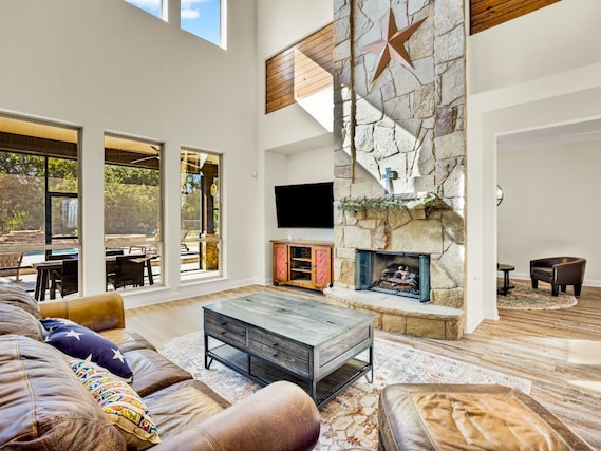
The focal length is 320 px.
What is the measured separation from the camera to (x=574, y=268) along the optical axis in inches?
198

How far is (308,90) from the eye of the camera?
17.7 feet

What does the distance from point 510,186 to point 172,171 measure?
21.8 feet

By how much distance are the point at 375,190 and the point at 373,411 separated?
2669 millimetres

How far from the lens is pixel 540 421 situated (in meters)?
1.30

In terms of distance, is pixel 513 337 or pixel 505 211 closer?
pixel 513 337

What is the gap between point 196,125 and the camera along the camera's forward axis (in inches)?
212

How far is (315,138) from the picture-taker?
5.50m

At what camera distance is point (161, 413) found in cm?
142

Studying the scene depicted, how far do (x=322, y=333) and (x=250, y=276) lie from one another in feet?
14.0

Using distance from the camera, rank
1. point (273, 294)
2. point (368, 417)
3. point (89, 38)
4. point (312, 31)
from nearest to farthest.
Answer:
point (368, 417)
point (273, 294)
point (89, 38)
point (312, 31)

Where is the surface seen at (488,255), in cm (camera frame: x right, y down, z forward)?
(241, 38, 409)

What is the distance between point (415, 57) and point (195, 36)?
3.65 metres

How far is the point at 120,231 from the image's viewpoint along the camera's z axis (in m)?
4.71

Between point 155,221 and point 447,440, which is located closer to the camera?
point 447,440

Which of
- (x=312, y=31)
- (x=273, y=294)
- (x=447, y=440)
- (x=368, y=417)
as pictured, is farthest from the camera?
(x=312, y=31)

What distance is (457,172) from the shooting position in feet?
11.3

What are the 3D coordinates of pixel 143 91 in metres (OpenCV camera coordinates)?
(-2.32, -1.98, 4.79)

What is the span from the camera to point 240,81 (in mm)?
6026

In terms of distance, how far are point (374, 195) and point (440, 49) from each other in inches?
70.0

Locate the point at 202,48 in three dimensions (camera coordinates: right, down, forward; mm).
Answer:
(-1655, -2992, 5451)

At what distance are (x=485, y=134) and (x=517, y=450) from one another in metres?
3.82
